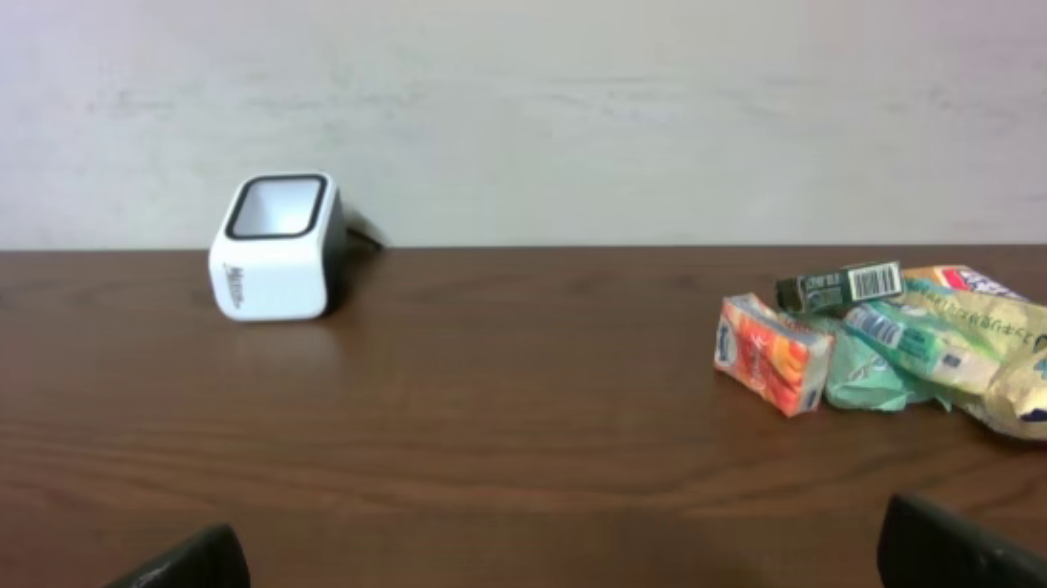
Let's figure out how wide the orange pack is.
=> 52 mm
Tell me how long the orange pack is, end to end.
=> 73 mm
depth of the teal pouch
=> 370 mm
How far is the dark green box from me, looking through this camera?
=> 392 mm
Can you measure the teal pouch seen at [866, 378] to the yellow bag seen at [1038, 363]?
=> 82 mm
